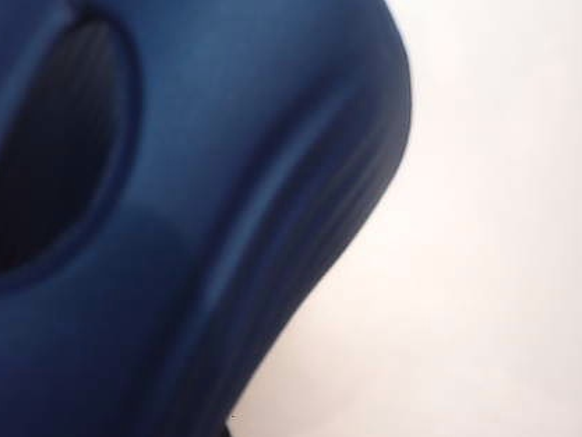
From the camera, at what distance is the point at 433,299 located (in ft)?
0.739

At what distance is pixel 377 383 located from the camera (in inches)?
8.63

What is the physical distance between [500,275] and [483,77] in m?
0.072

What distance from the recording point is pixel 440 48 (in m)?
0.237

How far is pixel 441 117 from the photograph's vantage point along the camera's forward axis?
23.3cm

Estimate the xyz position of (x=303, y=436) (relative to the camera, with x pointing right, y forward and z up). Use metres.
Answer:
(0.004, 0.214, -0.071)

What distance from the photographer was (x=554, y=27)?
243 mm

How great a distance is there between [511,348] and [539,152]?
0.230ft

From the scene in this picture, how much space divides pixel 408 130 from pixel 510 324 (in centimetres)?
7.6

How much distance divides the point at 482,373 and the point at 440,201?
5.9cm

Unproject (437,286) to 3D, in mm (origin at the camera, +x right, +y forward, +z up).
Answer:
(50, 226, -23)

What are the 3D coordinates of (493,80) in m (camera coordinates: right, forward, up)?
(0.074, 0.237, 0.051)

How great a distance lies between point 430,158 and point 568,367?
0.084 meters

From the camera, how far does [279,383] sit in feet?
0.705

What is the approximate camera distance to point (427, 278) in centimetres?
22.6

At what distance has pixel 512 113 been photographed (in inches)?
9.33

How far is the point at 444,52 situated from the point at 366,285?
91mm

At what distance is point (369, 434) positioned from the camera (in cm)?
21.7
